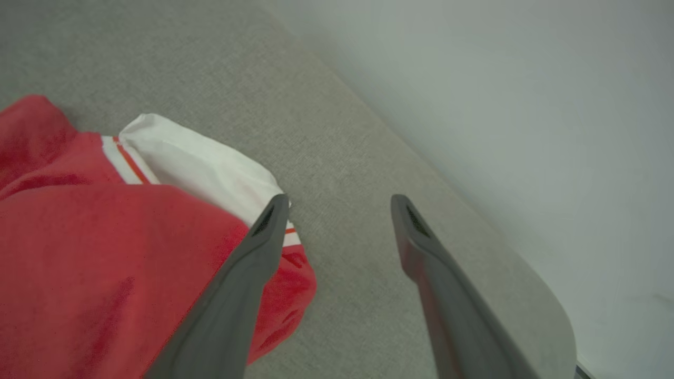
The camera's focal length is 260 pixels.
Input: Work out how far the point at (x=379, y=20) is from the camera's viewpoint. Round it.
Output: 34 centimeters.
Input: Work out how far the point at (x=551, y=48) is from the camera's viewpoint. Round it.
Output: 25 centimeters.
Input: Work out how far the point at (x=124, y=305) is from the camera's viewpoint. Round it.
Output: 12 centimeters.
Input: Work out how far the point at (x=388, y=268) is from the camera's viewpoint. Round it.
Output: 24 centimeters.
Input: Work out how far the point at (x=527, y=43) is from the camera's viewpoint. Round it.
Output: 26 centimeters.
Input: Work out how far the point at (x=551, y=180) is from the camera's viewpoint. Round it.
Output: 35 centimeters.
